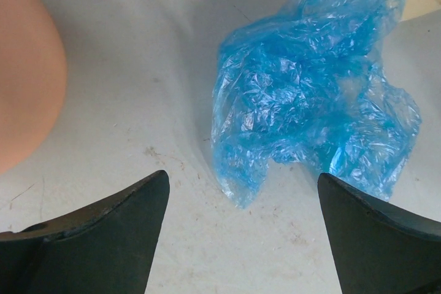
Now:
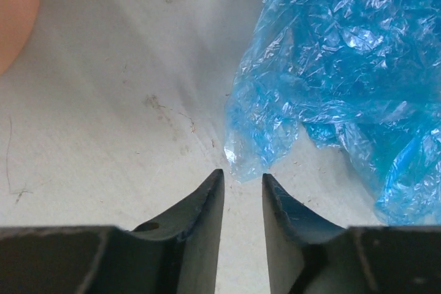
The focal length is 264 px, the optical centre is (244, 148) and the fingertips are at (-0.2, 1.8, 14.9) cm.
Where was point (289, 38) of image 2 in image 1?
[237, 109]
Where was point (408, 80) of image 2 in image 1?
[324, 111]
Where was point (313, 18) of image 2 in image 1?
[248, 94]
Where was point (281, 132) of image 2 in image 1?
[256, 166]
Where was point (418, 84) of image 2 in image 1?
[330, 113]
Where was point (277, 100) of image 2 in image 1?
[241, 151]
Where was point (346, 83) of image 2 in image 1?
[283, 125]
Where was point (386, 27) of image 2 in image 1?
[298, 82]
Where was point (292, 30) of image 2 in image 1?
[237, 105]
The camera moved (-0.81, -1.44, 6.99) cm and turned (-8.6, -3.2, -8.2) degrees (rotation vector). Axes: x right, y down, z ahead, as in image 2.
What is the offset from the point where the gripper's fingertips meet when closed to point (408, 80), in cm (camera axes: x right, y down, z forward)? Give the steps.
In image 1: (324, 111)
Lens distortion: small
Corrected for the turn = (324, 111) rotated by (8.6, 3.2, 8.2) degrees = (351, 82)
Shift in x = 351 - 408 = -57 px
Pixels from centre = 351 - 244 = 107 px
Depth = (focal length · move right - pixels from centre · move ahead) / shift = (264 · (-0.81) - 107 · 6.99) / (-57) = (-213.84 - 747.93) / (-57) = -961.77 / (-57) = 16.9 cm
Right of the camera = (x - centre x) · depth / focal length = (408 - 244) · 16.9 / 264 = 10.5 cm
Down from the camera = (y - centre y) · depth / focal length = (80 - 148) · 16.9 / 264 = -4.4 cm
Offset = (right, down, depth) - fingertips = (10.5, -4.4, 16.9) - (-0.2, 1.8, 14.9) = (10.7, -6.2, 2.0) cm
If I closed now, would that point be between the fingertips? no
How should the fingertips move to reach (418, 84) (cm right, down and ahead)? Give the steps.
In image 1: (330, 113)
Lens distortion: small
Corrected for the turn = (330, 113) rotated by (8.6, 3.2, 8.2) degrees = (357, 85)
Shift in x = 357 - 418 = -61 px
Pixels from centre = 357 - 244 = 113 px
Depth = (focal length · move right - pixels from centre · move ahead) / shift = (264 · (-0.81) - 113 · 6.99) / (-61) = (-213.84 - 789.87) / (-61) = -1003.71 / (-61) = 16.5 cm
Right of the camera ≈ 11.1 cm
Down from the camera ≈ -4.0 cm
Offset = (right, down, depth) - fingertips = (11.1, -4.0, 16.5) - (-0.2, 1.8, 14.9) = (11.3, -5.8, 1.6) cm
If I closed now, would that point be between the fingertips? no
